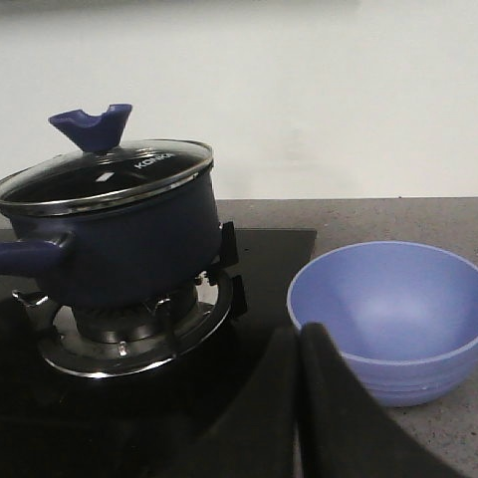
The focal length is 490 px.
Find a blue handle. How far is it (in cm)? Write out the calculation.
Position in the image: (94, 133)
Edge pixels: (90, 115), (95, 151)
Apparent span = √((95 − 90)² + (151 − 115)²) = 36 px
Real span ≈ 2.8 cm
Distance from the camera = focal length × real span ÷ apparent span = 490 × 2.8 ÷ 36 = 38.1 cm
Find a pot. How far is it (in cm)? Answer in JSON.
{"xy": [116, 224], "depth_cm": 34.7}
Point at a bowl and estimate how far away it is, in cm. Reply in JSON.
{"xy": [408, 311], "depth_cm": 42.5}
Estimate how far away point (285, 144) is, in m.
0.66
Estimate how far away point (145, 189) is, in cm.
34.7
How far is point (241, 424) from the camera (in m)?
0.07
